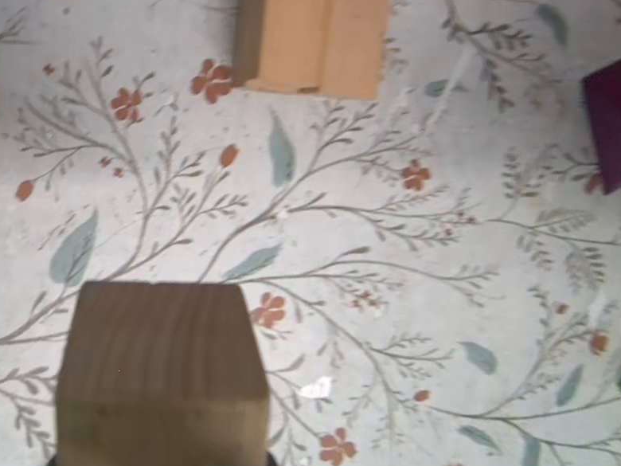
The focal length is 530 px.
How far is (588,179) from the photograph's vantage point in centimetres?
31.6

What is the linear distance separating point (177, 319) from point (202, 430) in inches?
0.70

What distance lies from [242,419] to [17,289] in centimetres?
15.3

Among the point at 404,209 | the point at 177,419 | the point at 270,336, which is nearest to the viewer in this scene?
the point at 177,419

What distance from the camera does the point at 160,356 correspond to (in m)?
0.078

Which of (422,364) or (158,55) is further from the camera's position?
(422,364)

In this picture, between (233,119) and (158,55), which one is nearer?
(158,55)

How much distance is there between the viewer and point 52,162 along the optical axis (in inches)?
7.36

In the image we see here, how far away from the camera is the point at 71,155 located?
19.0 centimetres

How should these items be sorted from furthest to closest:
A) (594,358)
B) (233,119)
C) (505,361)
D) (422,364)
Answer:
(594,358), (505,361), (422,364), (233,119)

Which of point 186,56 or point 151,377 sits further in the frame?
point 186,56

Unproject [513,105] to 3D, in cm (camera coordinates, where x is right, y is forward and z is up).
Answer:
(9.0, 28.6, 5.8)

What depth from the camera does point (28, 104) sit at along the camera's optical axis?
17.9 centimetres

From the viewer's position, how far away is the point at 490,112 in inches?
11.02

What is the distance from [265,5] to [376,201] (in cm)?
10.4

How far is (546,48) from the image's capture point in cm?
28.8

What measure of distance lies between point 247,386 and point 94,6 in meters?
0.162

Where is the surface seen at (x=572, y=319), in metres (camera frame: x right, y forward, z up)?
(0.126, 0.330, -0.039)

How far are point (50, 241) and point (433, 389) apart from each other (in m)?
0.196

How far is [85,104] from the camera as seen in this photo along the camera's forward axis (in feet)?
0.620

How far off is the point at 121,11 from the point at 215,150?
0.064m

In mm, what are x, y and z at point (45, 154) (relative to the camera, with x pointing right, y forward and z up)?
(-99, 185, 27)

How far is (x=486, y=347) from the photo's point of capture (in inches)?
12.06
